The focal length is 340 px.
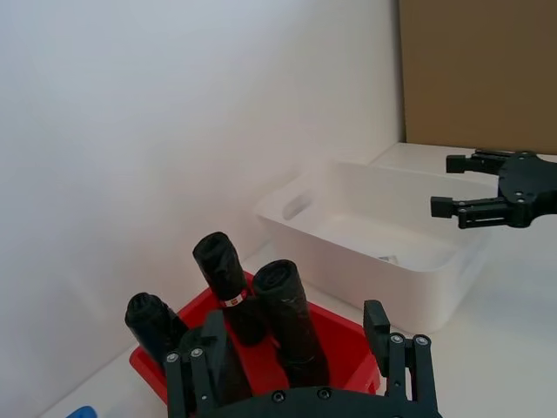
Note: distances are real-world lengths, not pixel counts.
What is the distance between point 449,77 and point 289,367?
705mm

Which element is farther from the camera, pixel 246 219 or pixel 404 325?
pixel 246 219

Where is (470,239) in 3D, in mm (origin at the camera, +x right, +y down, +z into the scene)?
(276, 51, 495)

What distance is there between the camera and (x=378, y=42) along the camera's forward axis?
775 mm

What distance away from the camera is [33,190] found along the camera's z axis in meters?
0.383

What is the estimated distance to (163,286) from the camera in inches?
20.53

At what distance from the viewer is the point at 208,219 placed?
21.88 inches

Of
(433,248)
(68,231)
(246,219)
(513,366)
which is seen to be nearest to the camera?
(513,366)

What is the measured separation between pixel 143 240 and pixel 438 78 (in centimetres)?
70.5

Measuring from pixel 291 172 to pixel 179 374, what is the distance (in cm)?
53.9

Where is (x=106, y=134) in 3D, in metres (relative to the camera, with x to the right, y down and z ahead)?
(-0.217, -0.087, 0.426)

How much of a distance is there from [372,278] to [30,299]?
1.322 feet

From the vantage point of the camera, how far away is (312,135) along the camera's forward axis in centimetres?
68.9

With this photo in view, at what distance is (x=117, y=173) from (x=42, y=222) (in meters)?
0.102

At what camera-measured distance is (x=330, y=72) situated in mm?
686

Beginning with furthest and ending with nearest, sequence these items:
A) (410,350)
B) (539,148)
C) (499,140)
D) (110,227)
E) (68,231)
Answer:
(499,140)
(539,148)
(110,227)
(68,231)
(410,350)

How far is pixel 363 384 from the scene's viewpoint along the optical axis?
309mm

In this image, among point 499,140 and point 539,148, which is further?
point 499,140

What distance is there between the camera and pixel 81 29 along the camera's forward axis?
38.6 centimetres

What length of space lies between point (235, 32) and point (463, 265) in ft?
1.477

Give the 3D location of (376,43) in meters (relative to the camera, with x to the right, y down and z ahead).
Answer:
(0.217, -0.362, 0.771)

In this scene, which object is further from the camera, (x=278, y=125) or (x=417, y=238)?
(x=278, y=125)

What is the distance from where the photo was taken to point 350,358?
1.242 ft
